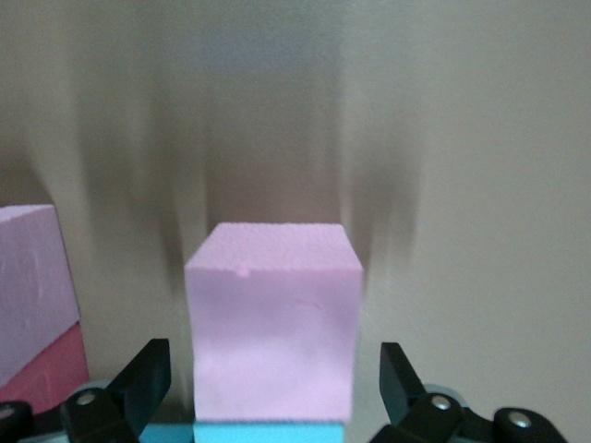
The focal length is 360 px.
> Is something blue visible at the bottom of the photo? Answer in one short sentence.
Yes, something blue is visible at the bottom.
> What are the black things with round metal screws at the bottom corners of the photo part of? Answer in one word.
Gripper
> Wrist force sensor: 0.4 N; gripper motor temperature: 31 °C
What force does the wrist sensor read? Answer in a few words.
0.4 N
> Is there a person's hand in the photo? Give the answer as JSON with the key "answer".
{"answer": "no"}
